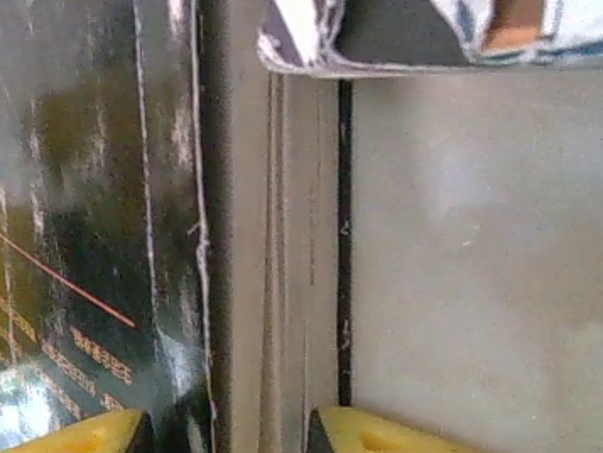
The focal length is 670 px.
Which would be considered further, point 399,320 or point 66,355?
point 66,355

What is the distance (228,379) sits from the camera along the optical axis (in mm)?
89

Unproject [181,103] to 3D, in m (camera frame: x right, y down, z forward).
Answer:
(-0.015, -0.015, 0.082)

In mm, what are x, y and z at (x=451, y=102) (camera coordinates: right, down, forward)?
(16, -14, 75)

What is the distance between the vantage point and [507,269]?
0.07 m

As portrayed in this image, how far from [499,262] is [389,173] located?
17 millimetres

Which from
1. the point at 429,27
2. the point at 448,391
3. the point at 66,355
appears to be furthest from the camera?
the point at 66,355

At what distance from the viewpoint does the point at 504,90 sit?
70 millimetres

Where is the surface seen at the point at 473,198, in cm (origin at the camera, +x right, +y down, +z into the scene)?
(1.9, -0.3, 7.6)

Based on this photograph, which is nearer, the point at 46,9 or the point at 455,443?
the point at 455,443

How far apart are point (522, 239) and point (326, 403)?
0.04 metres

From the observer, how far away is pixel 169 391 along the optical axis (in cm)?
9.8

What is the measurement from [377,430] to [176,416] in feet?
0.10

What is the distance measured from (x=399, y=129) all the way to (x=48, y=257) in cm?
7.8

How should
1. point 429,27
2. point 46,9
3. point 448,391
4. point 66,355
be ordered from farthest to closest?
point 66,355
point 46,9
point 448,391
point 429,27

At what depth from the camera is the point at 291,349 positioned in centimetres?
9.1

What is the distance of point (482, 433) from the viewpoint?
0.08 meters

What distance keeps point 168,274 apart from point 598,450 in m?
0.06

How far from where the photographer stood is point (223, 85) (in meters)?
0.08

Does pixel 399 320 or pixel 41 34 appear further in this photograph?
pixel 41 34

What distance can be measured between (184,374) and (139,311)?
1.4 cm

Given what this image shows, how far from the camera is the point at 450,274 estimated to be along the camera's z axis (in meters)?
0.08

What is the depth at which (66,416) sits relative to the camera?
0.435 ft
